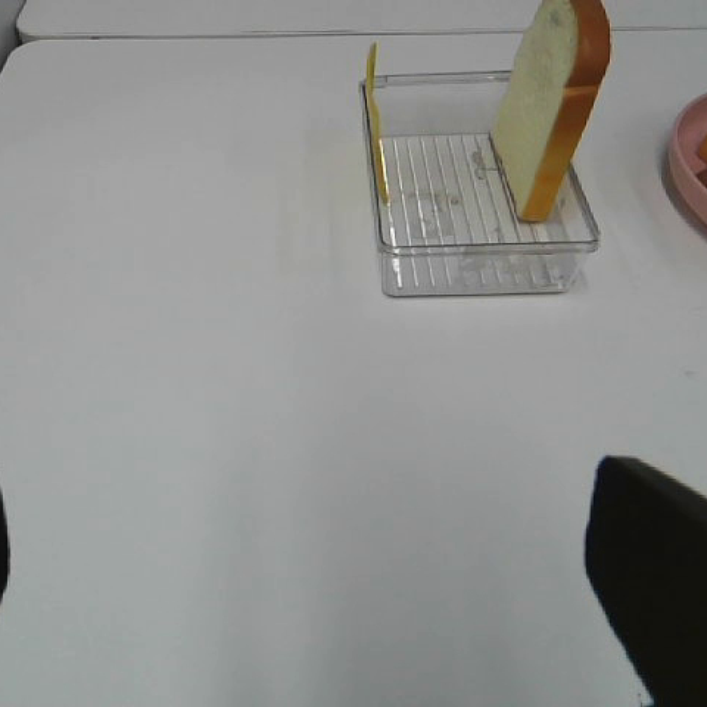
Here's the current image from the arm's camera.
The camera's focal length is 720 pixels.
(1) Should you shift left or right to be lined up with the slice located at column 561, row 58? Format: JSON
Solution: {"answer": "right"}
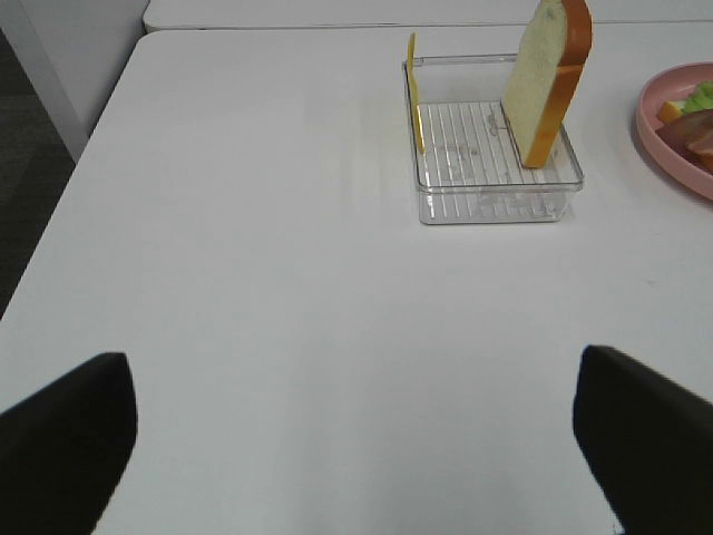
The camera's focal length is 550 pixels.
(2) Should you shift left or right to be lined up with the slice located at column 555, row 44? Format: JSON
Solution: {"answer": "right"}
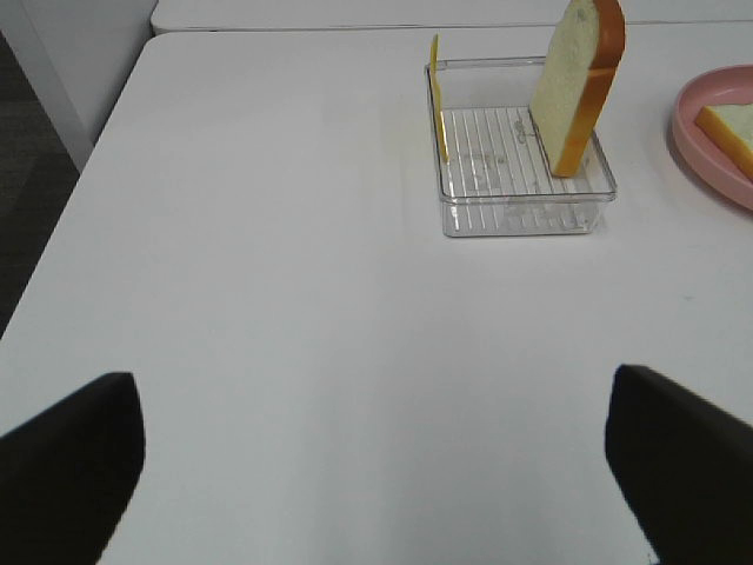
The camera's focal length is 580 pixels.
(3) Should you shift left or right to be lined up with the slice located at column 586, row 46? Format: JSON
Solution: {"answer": "right"}
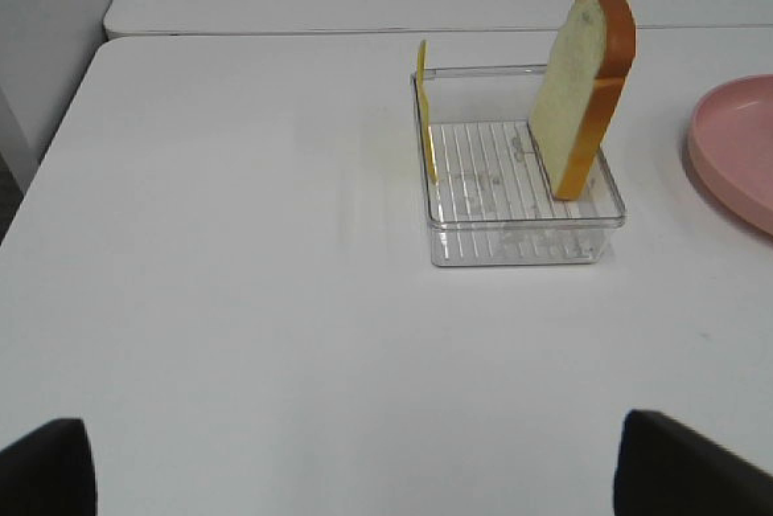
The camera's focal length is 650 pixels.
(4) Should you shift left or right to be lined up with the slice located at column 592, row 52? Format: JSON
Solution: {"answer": "right"}
